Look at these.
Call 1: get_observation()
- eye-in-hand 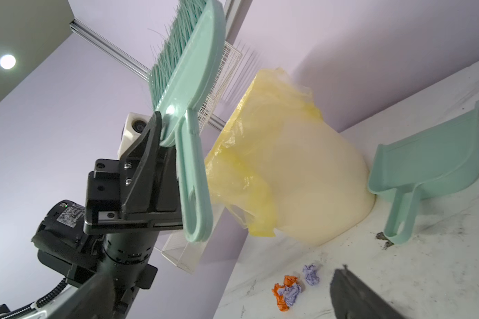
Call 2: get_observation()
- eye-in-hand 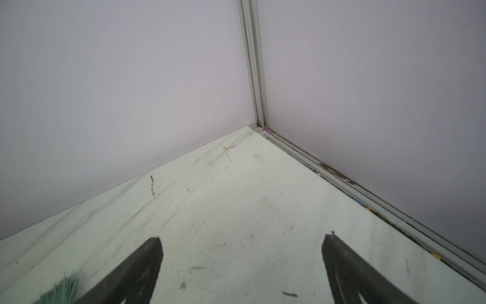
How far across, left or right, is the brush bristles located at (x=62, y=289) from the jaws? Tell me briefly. 22.8 centimeters left.
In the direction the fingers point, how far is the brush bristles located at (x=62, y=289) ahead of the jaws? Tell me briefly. About 6.0 centimeters along the axis.
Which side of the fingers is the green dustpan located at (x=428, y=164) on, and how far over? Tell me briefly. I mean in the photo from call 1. For the green dustpan located at (x=428, y=164): 30.6 centimeters right.
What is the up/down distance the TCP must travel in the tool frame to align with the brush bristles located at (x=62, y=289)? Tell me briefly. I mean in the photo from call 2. Looks like 16.6 centimeters down.
